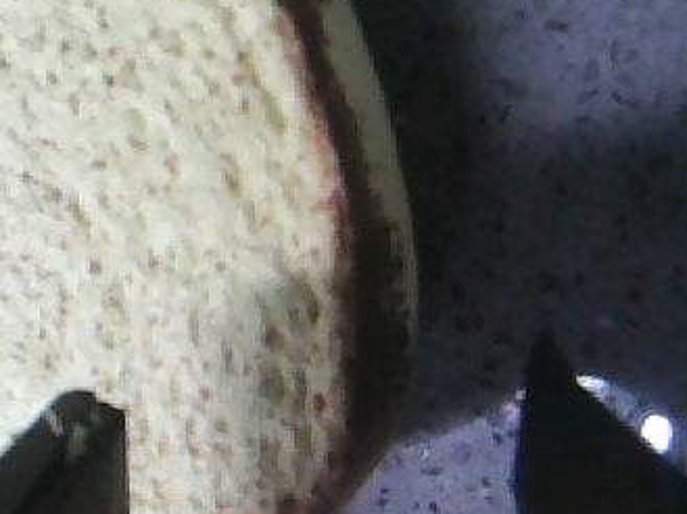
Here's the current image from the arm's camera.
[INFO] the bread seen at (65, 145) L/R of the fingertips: Left.
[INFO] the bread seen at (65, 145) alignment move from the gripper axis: Left 37 mm; up 22 mm.
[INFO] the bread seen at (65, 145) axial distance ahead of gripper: 47 mm.
